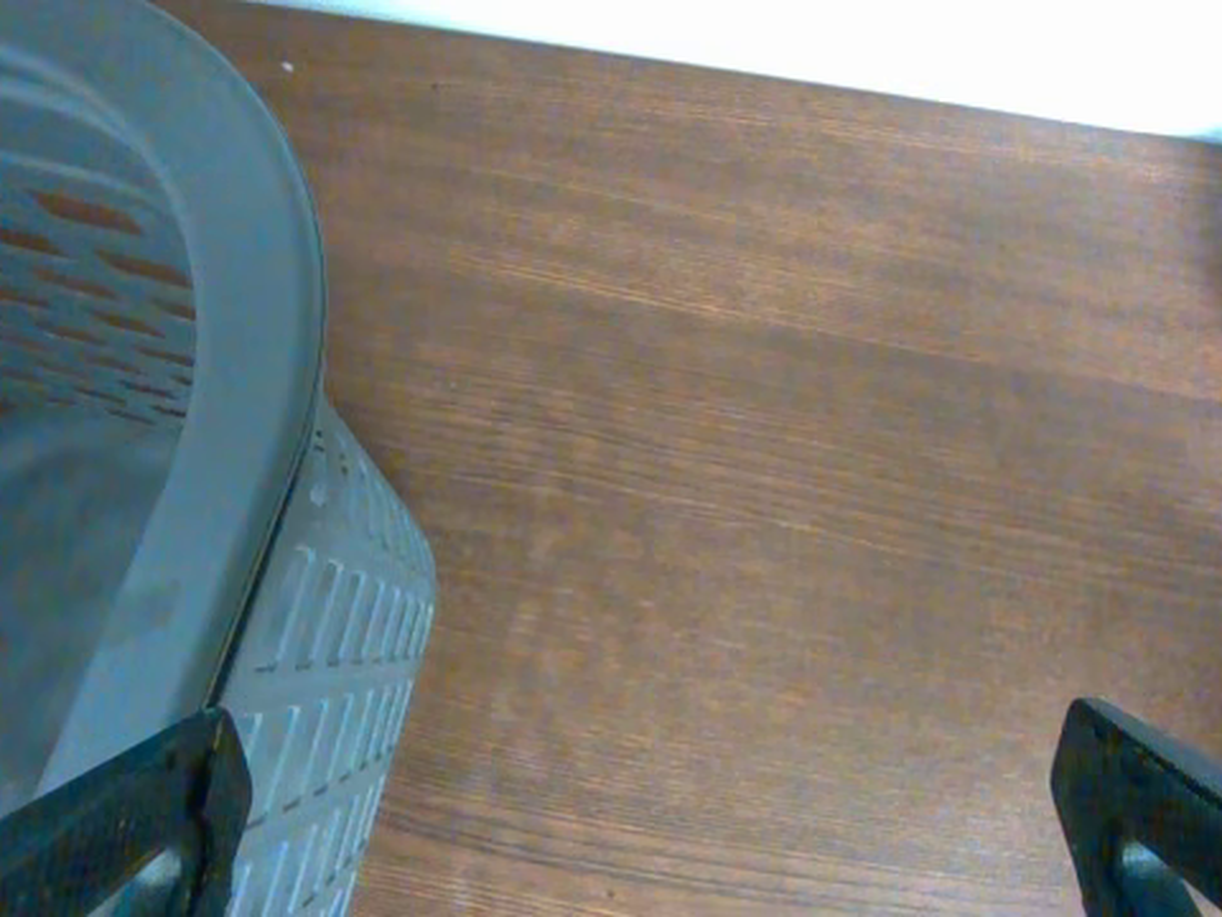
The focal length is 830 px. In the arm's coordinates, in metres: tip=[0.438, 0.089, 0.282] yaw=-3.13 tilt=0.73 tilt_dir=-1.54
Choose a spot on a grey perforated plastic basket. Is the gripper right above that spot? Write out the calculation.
Grey perforated plastic basket: pixel (75, 627)
Where the gripper would land: (664, 709)
Error right in the image: about -0.264 m
Error up in the image: about 0.031 m
Image right, in the arm's axes = (cos(yaw), sin(yaw)) = (cos(-3.13), sin(-3.13)) = (-1.000, -0.012)
Image up, in the arm's axes = (-sin(yaw), cos(yaw)) = (0.012, -1.000)
Move = error right * image right + error up * image up = -0.264 * (-1.000, -0.012) + 0.031 * (0.012, -1.000) = (0.264, -0.028) m
New position = tip + move = (0.438, 0.089) + (0.264, -0.028) = (0.702, 0.061) m
Distance to move = sqrt(0.264^2 + (-0.028)^2) = 0.265 m
Lined up (within 0.02 m)? 0.265 >= 0.02, so no
